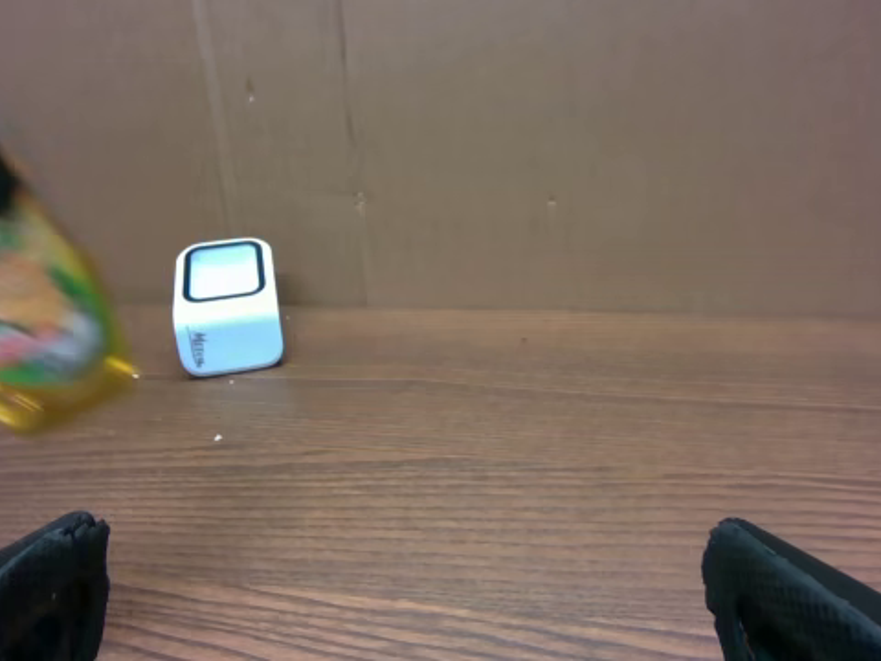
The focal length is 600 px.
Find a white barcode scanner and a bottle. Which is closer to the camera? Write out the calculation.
White barcode scanner: at (228, 305), depth ~ 51.3 cm
Bottle: at (13, 331), depth ~ 22.1 cm
Depths: 22.1 < 51.3
Answer: bottle
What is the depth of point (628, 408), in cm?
45.3
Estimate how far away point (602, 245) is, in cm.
58.6
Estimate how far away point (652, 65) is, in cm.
51.1
